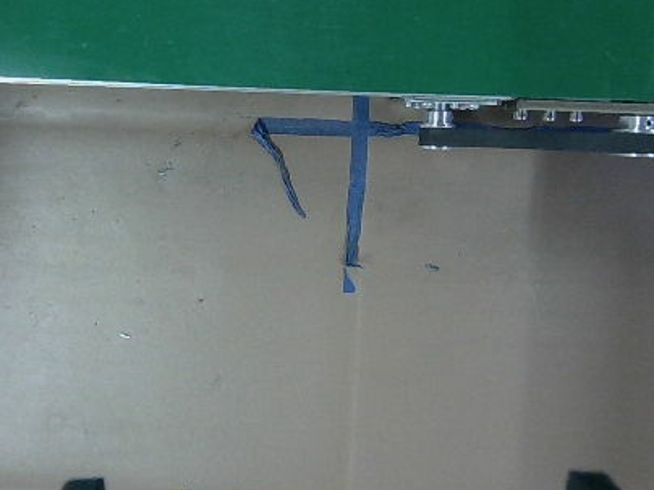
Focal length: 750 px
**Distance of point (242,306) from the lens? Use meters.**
Approximately 0.469 m.

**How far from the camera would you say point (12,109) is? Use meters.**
Approximately 0.444 m.

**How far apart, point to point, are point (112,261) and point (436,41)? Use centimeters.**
Approximately 23.3 cm.

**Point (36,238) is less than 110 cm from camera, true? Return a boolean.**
True

